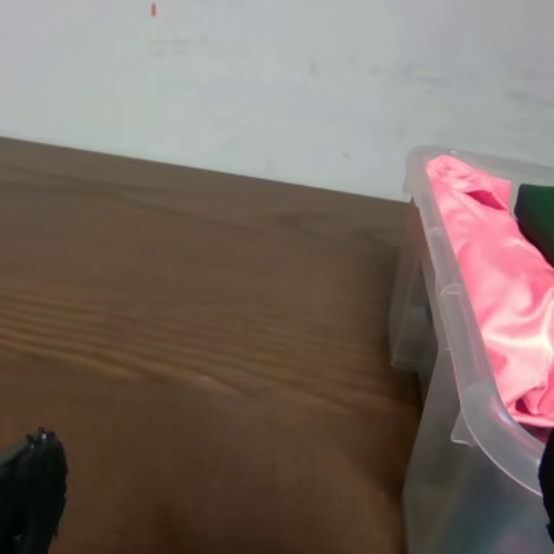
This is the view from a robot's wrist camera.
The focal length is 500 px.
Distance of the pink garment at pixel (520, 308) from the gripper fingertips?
179 mm.

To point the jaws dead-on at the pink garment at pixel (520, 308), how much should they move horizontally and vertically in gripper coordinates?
109 mm to the right, then 44 mm down.

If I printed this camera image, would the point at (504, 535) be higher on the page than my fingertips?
No.

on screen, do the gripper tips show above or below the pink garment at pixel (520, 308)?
Below.

